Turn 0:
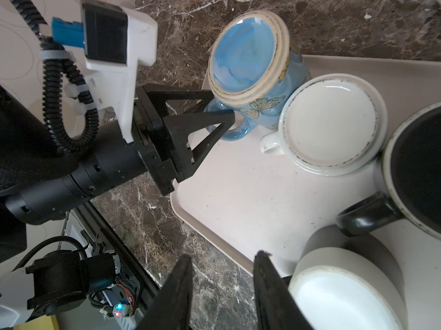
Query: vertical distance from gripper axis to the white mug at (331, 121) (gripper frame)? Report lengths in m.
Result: 0.034 m up
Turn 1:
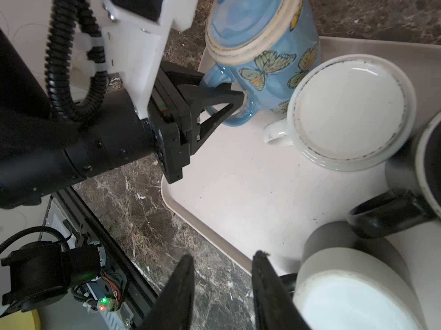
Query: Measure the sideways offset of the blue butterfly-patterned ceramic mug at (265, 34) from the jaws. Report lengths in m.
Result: 0.032 m to the right
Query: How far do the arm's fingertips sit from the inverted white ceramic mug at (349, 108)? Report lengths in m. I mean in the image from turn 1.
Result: roughly 0.129 m
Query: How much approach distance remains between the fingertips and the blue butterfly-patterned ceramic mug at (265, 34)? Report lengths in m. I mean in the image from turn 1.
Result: roughly 0.100 m
